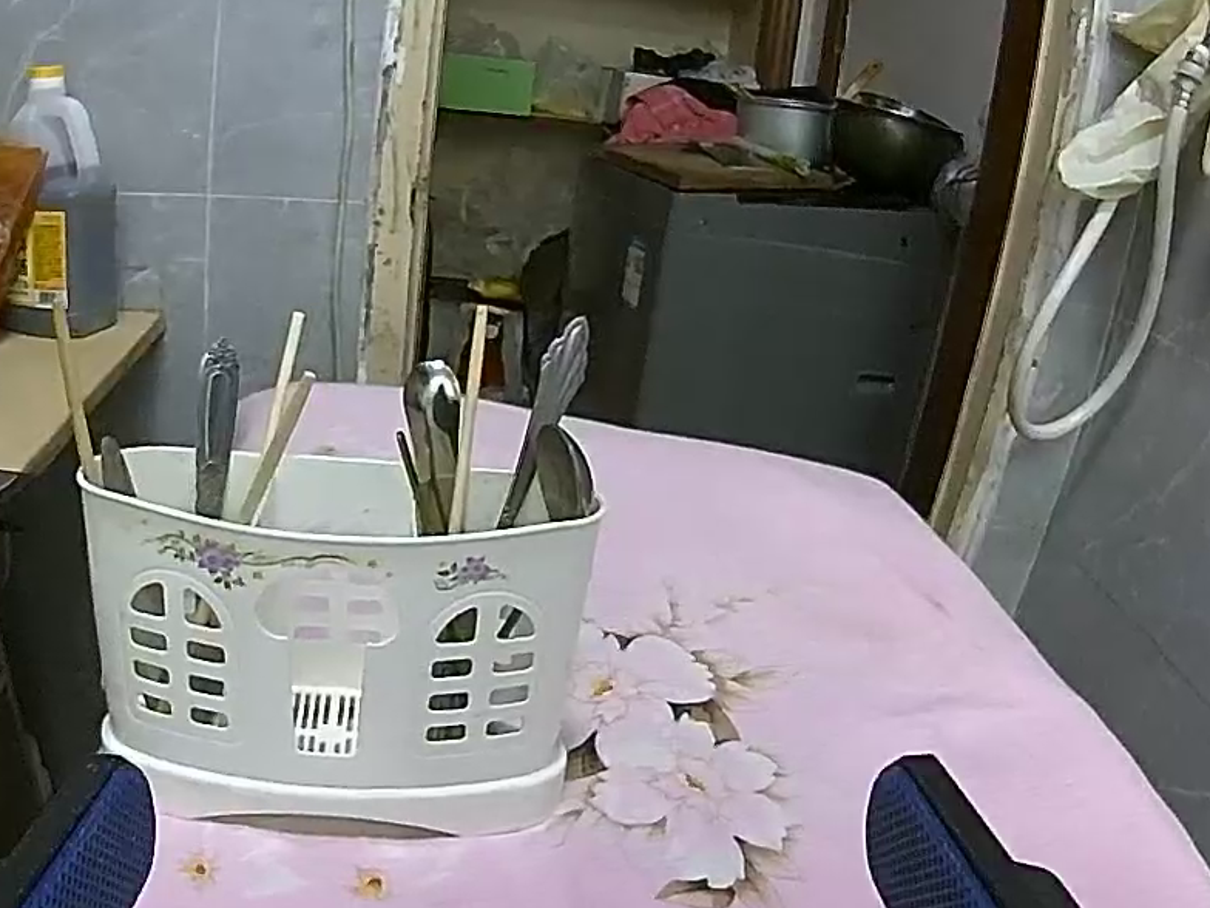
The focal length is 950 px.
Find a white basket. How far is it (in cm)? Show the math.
Location: (320, 661)
Opposite edges: (96, 626), (571, 655)
Span in the image = √((571 − 96)² + (655 − 626)²) = 476 px
Real span ≈ 17.4 cm
Depth = focal length × real span / span in the image = 950 × 17.4 / 476 = 34.7 cm
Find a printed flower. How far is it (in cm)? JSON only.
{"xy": [679, 779], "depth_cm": 39.2}
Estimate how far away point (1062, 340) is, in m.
0.97
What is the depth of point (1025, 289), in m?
0.96
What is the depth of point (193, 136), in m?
0.83
